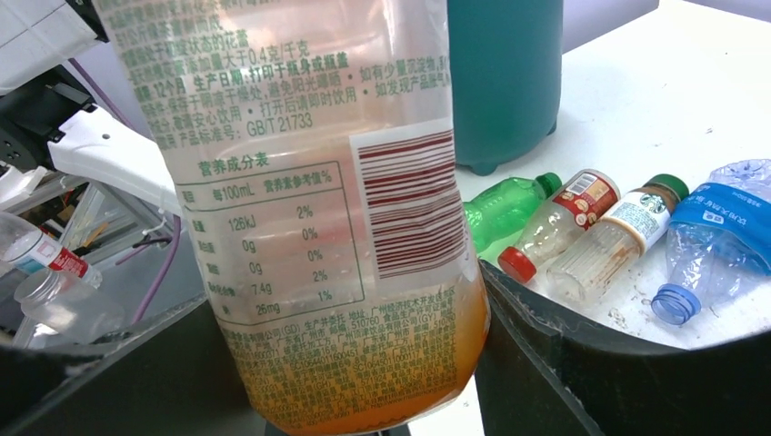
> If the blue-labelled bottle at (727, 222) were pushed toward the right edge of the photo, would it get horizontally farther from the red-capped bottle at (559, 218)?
Yes.
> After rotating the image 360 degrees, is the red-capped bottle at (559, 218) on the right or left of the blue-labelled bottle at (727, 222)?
Left.
